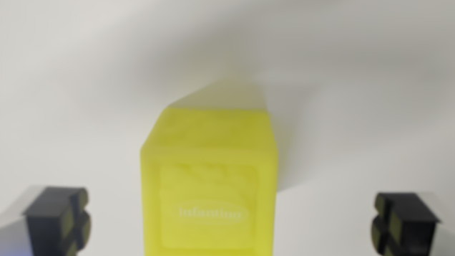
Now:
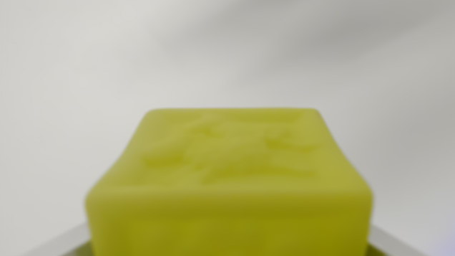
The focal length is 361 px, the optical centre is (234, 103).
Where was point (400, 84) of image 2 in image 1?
out of view
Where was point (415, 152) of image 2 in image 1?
out of view
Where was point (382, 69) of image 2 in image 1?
[443, 167]
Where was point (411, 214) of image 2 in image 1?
out of view
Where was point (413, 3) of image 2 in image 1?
out of view
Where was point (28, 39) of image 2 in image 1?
out of view
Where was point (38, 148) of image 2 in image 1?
out of view
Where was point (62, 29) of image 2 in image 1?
out of view
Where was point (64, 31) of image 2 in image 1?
out of view
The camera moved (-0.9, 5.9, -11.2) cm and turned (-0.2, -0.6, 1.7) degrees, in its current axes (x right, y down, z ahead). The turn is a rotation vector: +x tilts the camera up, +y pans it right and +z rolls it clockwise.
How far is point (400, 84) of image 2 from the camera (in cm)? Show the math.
Match in image 1: out of view, so can't triangulate
Estimated depth ≈ 31.1 cm
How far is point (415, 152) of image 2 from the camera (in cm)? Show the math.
Match in image 1: out of view, so can't triangulate
Estimated depth ≈ 32.8 cm
